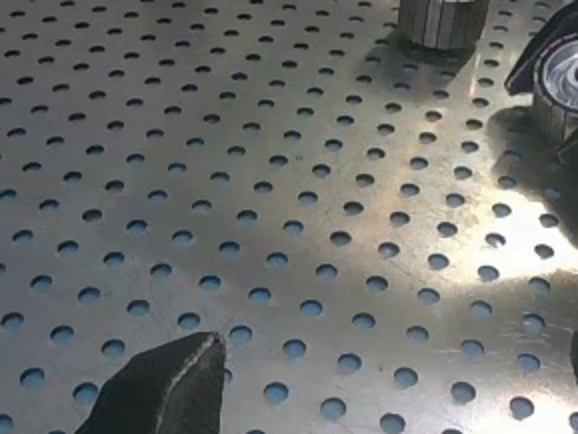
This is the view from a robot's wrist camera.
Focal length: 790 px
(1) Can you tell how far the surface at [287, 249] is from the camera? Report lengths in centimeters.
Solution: The depth is 22.9 centimeters.
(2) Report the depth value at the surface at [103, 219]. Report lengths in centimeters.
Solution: 23.8 centimeters, roughly.
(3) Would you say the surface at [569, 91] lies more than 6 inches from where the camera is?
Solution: Yes.
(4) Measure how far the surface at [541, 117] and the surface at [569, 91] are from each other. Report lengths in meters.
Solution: About 0.013 meters, straight-line.
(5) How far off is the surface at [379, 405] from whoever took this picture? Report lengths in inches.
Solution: Depth: 7.4 inches.
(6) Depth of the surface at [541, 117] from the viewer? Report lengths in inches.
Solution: Maybe 10.5 inches.
